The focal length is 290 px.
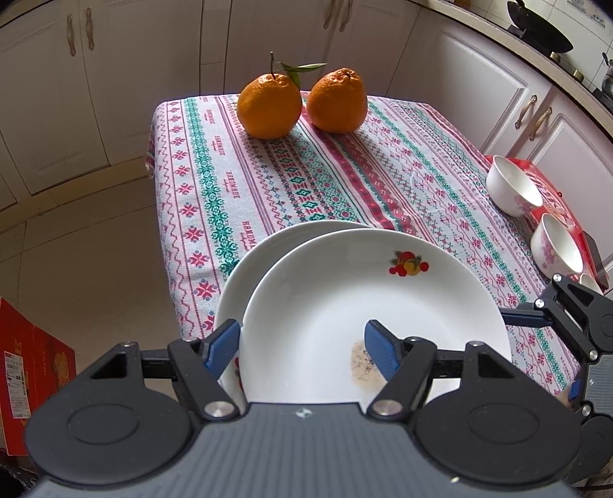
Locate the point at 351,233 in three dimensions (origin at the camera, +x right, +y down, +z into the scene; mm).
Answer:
(31, -16, 185)

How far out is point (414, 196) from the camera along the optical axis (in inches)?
12.92

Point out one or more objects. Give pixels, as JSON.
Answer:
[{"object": "counter", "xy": [494, 36]}]

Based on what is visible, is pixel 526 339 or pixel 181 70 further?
pixel 181 70

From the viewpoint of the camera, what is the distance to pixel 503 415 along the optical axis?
0.160ft

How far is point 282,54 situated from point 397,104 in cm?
57.1

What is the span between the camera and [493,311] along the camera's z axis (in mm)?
165

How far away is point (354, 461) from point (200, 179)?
0.277 m

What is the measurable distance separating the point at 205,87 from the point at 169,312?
732mm

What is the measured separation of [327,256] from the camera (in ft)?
0.593

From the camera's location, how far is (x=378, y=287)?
0.631 feet

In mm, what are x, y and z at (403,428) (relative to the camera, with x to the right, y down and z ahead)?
(22, 38, 53)

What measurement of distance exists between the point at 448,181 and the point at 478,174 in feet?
0.339

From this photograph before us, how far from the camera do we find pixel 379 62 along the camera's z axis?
963mm

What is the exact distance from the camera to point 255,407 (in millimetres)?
60

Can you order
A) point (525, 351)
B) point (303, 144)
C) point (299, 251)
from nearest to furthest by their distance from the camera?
point (299, 251) → point (525, 351) → point (303, 144)

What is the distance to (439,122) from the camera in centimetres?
49.6
